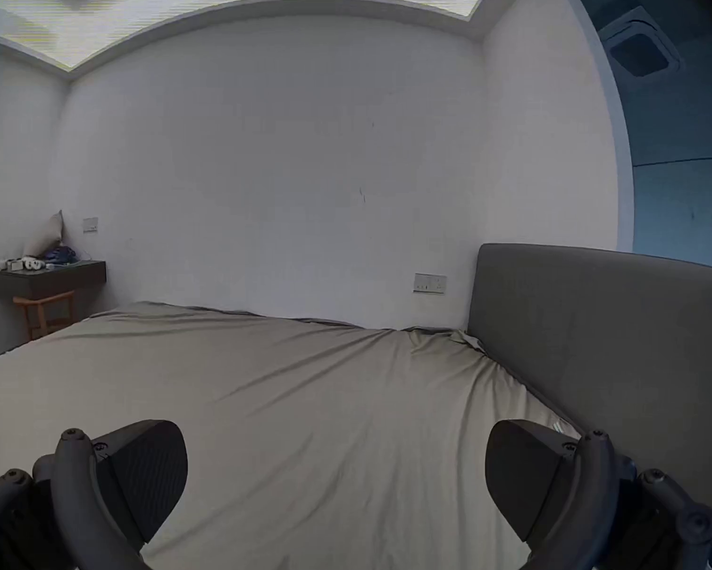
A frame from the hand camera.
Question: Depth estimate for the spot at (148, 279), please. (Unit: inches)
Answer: From the viewpoint of this photo, the spot at (148, 279) is 50.5 in away.

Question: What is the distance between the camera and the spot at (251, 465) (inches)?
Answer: From the viewpoint of this photo, the spot at (251, 465) is 15.9 in away.

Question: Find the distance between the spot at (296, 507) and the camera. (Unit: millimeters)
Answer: The estimated depth of the spot at (296, 507) from the camera is 330 mm.

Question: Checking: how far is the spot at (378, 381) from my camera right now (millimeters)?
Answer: In this image, the depth of the spot at (378, 381) is roughly 816 mm.

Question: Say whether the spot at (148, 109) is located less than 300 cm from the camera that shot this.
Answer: Yes

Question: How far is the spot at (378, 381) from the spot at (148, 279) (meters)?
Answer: The Euclidean distance from the spot at (378, 381) to the spot at (148, 279) measures 1.428 m.

